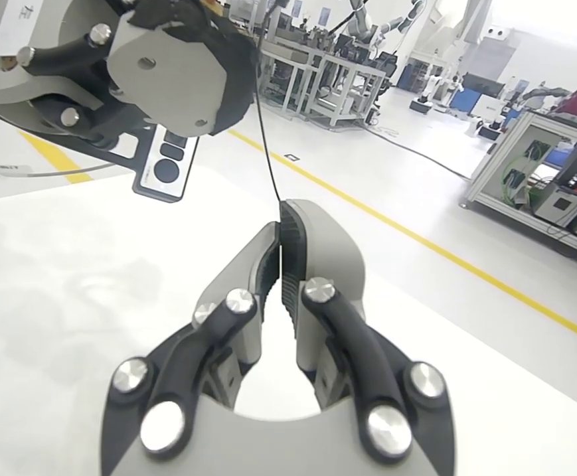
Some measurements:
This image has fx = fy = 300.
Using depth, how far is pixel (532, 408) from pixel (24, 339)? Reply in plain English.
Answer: In the real scene, pixel (532, 408) and pixel (24, 339) are separated by 0.515 m, point to point.
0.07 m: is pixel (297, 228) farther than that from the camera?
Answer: Yes.
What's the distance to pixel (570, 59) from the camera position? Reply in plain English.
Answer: Seen from the camera, pixel (570, 59) lies at a depth of 4.457 m.
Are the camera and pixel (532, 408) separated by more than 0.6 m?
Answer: No.
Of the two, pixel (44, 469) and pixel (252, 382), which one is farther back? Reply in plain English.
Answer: Of pixel (44, 469) and pixel (252, 382), the one farther from the camera is pixel (252, 382).
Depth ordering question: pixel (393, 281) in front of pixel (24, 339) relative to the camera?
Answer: No.
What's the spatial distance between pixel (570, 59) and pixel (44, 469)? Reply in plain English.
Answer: Measured point to point, pixel (570, 59) and pixel (44, 469) are 6.779 m apart.
